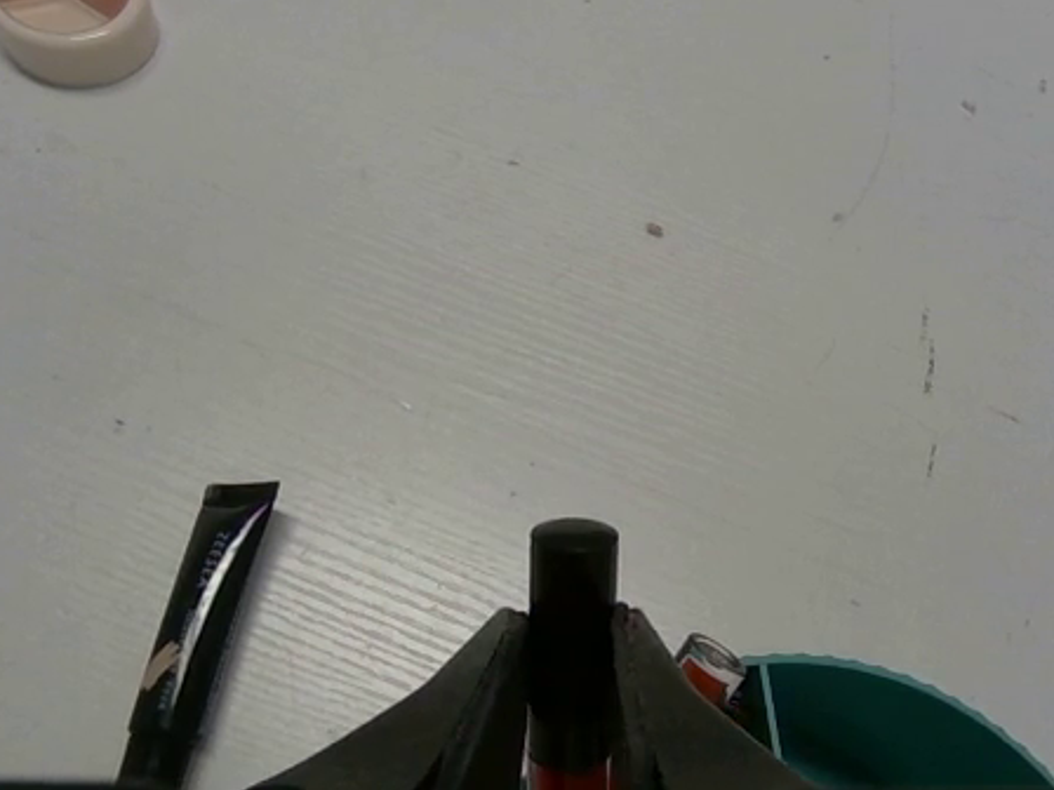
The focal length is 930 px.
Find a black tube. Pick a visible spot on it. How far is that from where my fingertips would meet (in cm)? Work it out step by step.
Where the fingertips would meet: pixel (568, 633), depth ~ 14.9 cm
Black tube: pixel (179, 675), depth ~ 23.6 cm
Ahead = object depth - fingertip depth = 23.6 - 14.9 = 8.7 cm
Right of the fingertips ~ -10.4 cm
Down from the fingertips ~ 2.1 cm
Total distance = sqrt(ahead**2 + right**2 + down**2) = sqrt(8.7**2 + (-10.4)**2 + 2.1**2) = 13.7 cm
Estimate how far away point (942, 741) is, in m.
0.20
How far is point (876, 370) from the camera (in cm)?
32.9
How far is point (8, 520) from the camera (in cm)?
25.5
